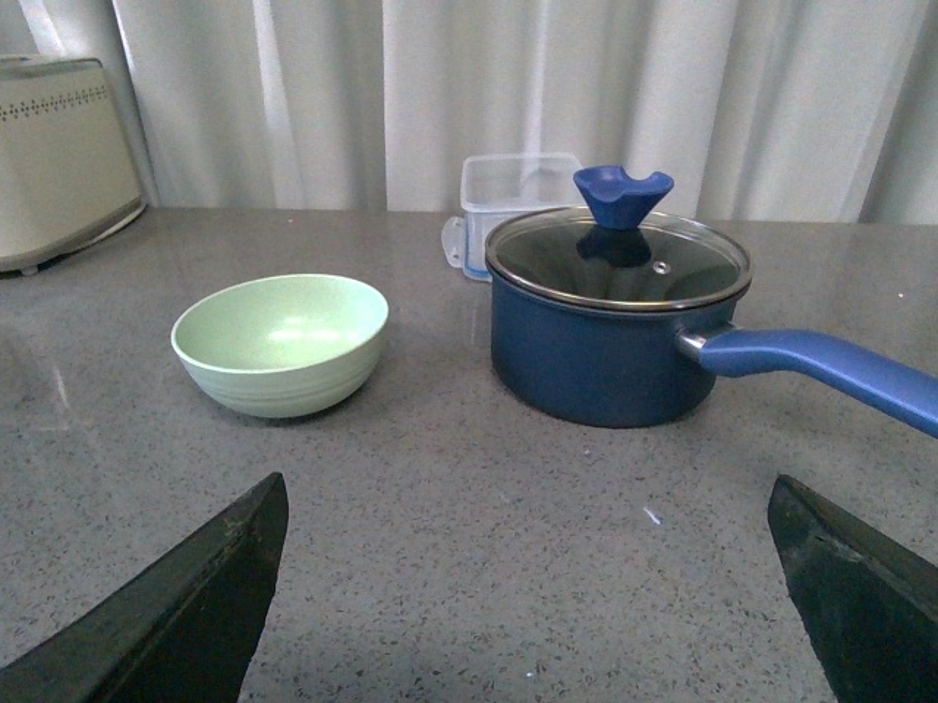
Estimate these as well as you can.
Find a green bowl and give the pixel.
(280, 344)
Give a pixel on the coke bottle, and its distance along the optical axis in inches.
This photo doesn't show any coke bottle.
